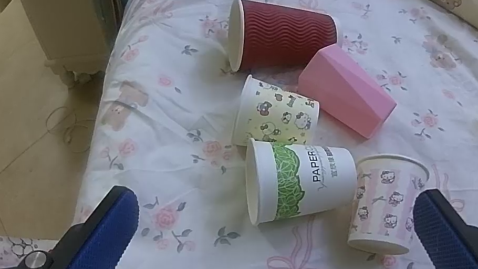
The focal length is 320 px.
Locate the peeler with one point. Can't see any peeler
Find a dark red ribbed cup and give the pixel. (281, 35)
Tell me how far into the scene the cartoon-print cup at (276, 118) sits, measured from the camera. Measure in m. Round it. ~0.28 metres
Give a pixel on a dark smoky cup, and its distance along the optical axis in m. Can't see any dark smoky cup
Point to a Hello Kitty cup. (386, 205)
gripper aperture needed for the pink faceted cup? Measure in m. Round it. ~0.06 metres
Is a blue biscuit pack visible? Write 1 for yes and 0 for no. 0
